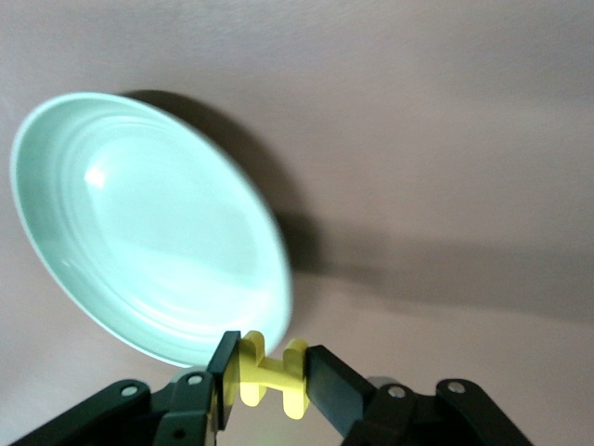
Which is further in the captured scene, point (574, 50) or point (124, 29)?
point (124, 29)

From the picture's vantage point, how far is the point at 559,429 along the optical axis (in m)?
0.224

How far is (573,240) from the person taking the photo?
16.7 centimetres

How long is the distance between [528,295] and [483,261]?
0.030 meters

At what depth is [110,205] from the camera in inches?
9.68

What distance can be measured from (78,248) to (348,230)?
0.203 metres

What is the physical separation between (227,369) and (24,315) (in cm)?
36.0

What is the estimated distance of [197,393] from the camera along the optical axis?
0.109 metres

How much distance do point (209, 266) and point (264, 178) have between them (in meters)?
0.080

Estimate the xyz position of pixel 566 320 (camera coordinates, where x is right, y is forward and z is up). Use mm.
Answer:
(140, 187, -49)

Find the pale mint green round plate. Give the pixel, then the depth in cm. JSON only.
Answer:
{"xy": [140, 232], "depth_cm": 25.0}

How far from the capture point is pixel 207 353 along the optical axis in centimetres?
27.4

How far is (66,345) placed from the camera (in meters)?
0.378

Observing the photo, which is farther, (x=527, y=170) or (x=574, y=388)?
(x=574, y=388)

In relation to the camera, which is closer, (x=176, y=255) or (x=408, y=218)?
(x=408, y=218)

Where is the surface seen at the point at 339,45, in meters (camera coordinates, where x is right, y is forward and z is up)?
(0.017, 0.159, 0.080)

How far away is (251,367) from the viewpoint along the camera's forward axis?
6.01 inches

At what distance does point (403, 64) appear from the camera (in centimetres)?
15.4
